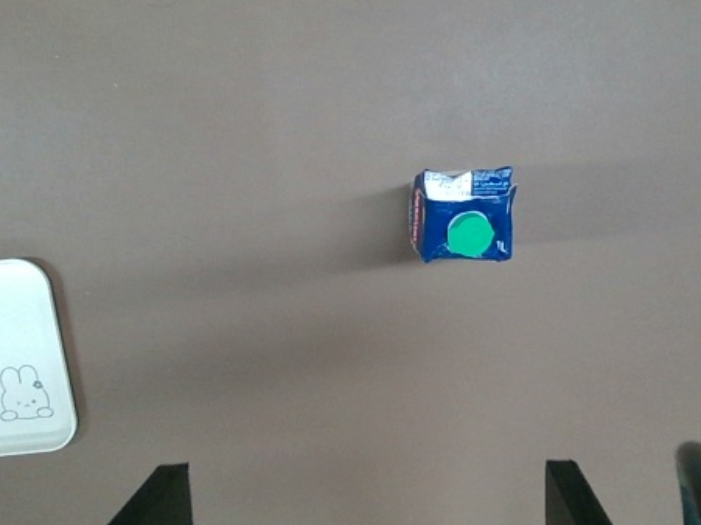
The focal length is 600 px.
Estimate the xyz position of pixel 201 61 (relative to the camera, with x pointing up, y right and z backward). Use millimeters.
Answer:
(205, -150, -623)

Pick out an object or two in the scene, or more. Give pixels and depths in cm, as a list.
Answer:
- milk [465, 216]: 41.4 cm
- small rabbit drawing [19, 392]: 70.1 cm
- brown table [373, 31]: 60.0 cm

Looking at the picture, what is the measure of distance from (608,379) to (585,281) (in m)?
0.116

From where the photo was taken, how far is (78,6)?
0.625m

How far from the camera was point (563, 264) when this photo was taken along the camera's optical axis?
0.624 meters

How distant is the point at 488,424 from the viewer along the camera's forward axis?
66.6 cm

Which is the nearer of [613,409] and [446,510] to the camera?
[613,409]

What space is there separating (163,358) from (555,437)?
1.465 feet

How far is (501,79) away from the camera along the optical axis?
0.596 metres

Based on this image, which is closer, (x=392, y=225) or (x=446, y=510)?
(x=392, y=225)

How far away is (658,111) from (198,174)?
48.1cm

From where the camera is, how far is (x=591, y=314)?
631 millimetres

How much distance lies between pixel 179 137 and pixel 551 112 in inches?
15.13

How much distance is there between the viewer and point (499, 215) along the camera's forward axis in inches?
16.34

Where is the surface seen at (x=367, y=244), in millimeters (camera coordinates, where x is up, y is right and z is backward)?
(19, 19, -642)

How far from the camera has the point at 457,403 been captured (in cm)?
66.5

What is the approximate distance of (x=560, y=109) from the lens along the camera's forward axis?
0.595 metres

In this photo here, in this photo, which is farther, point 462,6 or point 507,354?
point 507,354
